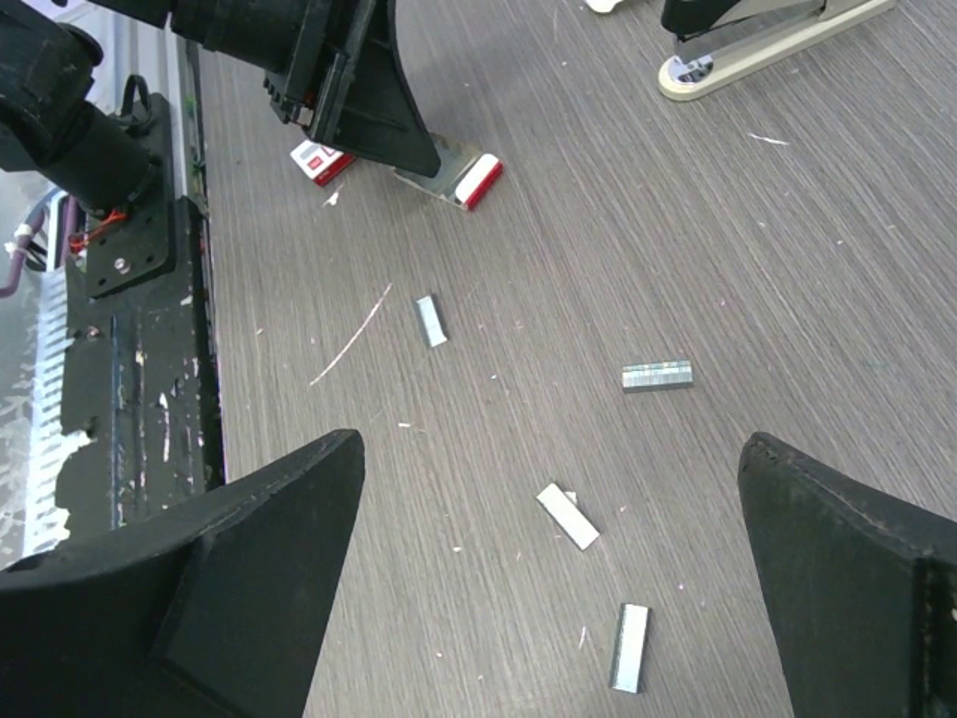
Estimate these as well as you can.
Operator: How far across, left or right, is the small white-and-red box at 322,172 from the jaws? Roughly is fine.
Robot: left 16 centimeters
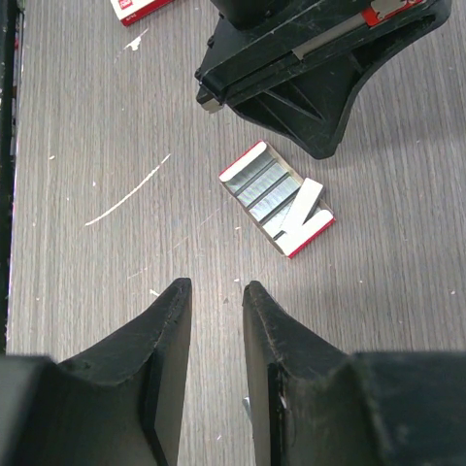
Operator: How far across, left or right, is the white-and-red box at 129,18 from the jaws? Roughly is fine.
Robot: left 7 centimeters
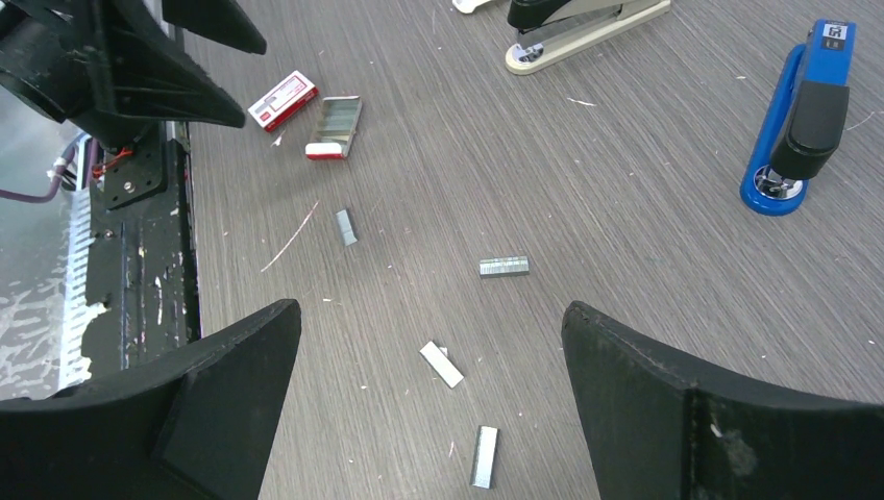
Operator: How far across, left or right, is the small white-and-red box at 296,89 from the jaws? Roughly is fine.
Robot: left 14 centimeters
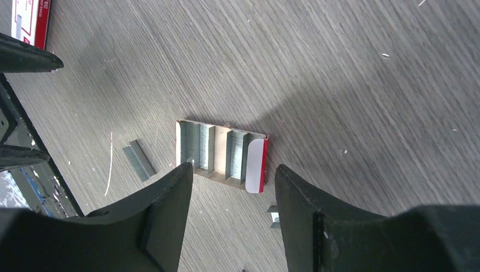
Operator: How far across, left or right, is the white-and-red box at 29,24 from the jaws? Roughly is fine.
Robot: left 19 centimeters
